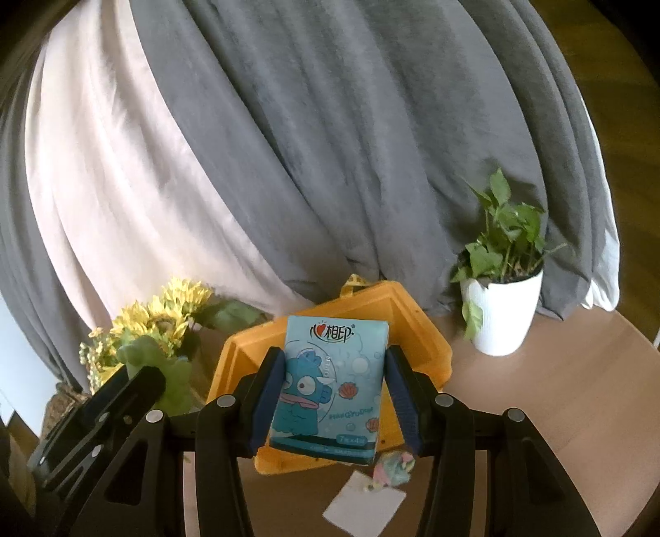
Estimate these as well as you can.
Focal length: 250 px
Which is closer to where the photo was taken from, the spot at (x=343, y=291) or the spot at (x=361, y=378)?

spot at (x=361, y=378)

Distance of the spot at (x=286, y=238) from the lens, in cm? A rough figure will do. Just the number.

40

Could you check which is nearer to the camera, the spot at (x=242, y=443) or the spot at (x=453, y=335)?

spot at (x=242, y=443)

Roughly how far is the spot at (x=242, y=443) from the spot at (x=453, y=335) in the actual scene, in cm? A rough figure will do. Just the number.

44

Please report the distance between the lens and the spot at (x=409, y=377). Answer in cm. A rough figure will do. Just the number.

9

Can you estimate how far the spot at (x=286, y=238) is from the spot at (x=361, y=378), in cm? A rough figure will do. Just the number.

32

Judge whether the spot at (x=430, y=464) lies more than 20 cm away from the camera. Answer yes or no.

yes

